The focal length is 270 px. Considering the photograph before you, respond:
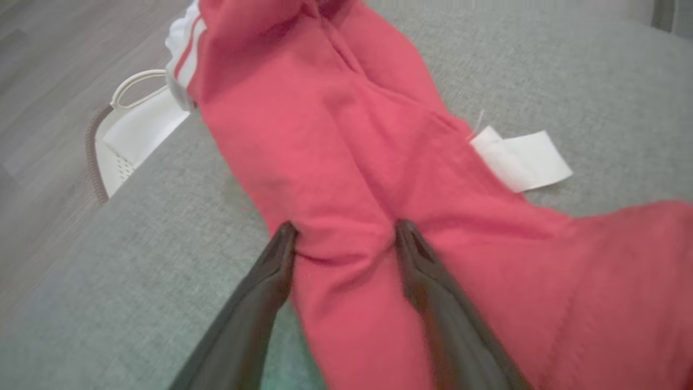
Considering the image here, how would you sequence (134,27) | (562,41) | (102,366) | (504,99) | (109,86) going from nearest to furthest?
1. (102,366)
2. (504,99)
3. (562,41)
4. (109,86)
5. (134,27)

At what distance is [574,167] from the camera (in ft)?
0.385

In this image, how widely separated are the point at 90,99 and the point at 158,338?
2.884 feet

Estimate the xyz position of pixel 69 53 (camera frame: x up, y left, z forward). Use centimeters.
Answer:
(44.8, 81.3, 71.9)

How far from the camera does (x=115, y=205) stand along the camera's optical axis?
12.9cm

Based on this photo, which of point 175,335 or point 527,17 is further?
point 527,17

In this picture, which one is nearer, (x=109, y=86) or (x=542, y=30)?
(x=542, y=30)

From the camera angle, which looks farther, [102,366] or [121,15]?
[121,15]

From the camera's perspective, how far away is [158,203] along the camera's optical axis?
126 mm

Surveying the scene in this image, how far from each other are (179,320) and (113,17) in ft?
3.742

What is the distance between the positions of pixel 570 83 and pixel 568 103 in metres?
0.017

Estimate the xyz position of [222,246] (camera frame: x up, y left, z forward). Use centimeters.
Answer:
(-1.7, 5.3, 11.3)

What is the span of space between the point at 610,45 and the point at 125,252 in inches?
11.80

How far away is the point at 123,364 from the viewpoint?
96 mm

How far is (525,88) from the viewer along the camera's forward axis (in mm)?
141

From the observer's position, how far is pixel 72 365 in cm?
9.7

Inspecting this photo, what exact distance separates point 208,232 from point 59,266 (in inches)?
2.98

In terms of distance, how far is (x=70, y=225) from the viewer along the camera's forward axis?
533mm

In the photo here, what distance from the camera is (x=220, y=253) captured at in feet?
0.366

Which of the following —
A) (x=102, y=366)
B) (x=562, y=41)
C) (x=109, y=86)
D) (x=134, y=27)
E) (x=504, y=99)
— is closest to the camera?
(x=102, y=366)

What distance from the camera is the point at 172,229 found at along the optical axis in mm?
119

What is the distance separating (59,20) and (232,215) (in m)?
1.253

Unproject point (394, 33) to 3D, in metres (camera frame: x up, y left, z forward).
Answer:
(0.102, -0.028, 0.153)
